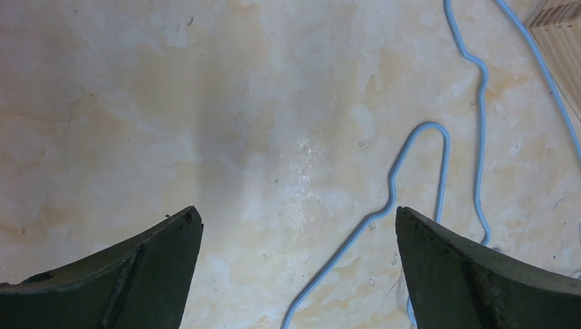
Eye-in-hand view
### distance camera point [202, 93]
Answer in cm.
~19.0 cm

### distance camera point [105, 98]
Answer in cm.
~17.5 cm

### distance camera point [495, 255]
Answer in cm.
~9.1 cm

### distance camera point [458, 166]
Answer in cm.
~26.2 cm

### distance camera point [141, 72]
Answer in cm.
~17.9 cm

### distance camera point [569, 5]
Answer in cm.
~23.2 cm

